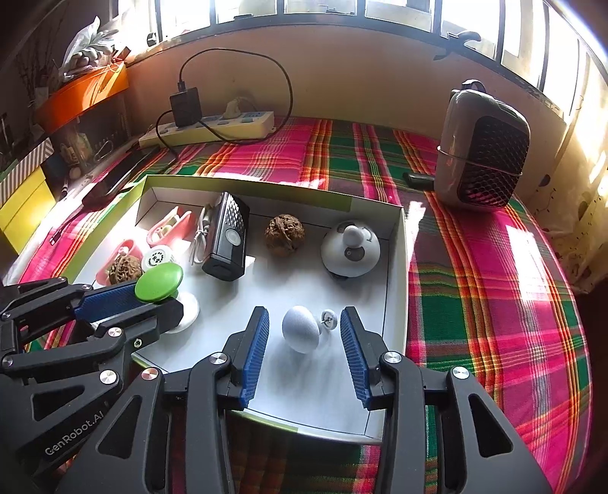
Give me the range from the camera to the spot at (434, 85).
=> 28.8 cm
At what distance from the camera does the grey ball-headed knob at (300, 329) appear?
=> 11.3 cm
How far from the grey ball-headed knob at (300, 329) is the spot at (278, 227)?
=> 7.0 cm
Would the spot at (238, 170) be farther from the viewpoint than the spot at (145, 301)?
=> yes
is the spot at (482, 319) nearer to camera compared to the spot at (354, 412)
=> no
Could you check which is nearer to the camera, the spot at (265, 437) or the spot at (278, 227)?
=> the spot at (265, 437)
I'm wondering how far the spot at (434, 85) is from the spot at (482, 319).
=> 40.1 cm
